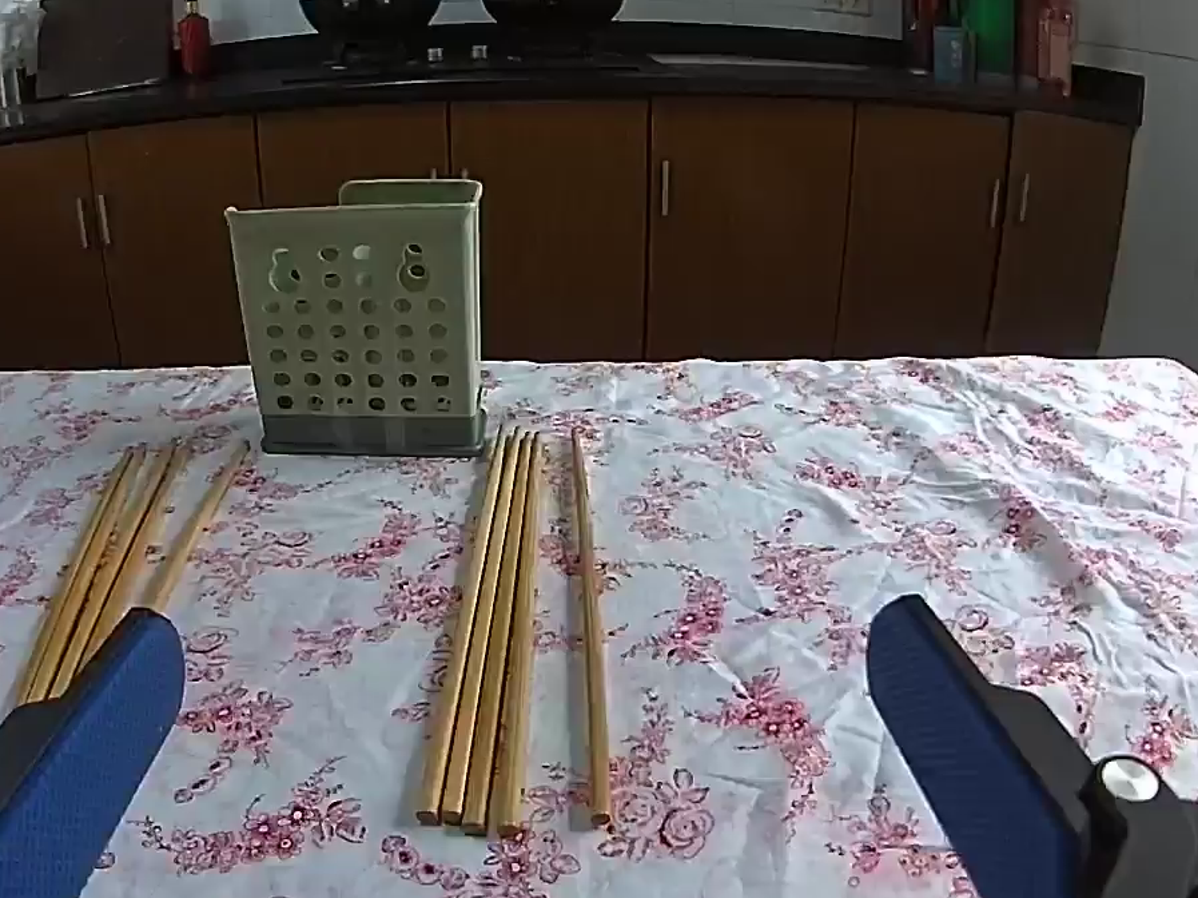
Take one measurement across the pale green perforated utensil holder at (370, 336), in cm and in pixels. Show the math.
Real size ≈ 12.9 cm
Opposite edges: (244, 322), (479, 318)
Size in the image = √((479 - 244)² + (322 - 318)²) = 235 px
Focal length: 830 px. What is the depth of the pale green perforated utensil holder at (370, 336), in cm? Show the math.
Distance = focal length × real size / size in the image = 830 × 12.9 / 235 = 45.6 cm
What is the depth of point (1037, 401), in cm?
50.5
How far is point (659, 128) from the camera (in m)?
1.49
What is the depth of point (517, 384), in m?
0.55
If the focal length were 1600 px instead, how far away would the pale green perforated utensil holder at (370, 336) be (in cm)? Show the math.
Distance = focal length × real size / size in the image = 1600 × 12.9 / 235 = 87.8 cm
